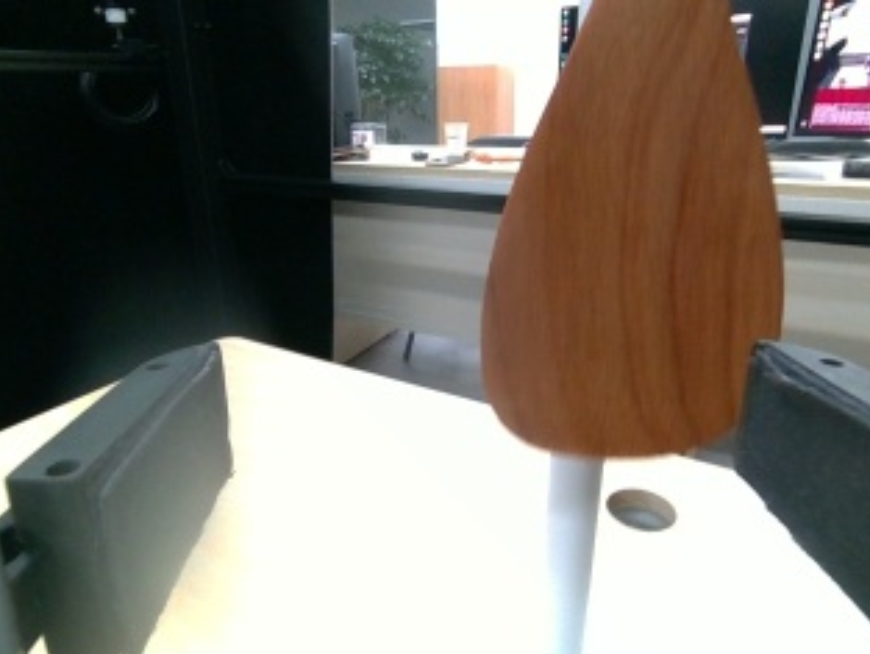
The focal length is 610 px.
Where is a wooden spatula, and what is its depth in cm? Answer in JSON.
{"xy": [635, 285], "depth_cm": 15.6}
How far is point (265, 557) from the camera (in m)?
0.416
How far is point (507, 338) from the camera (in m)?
0.166
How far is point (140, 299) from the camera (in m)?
1.670
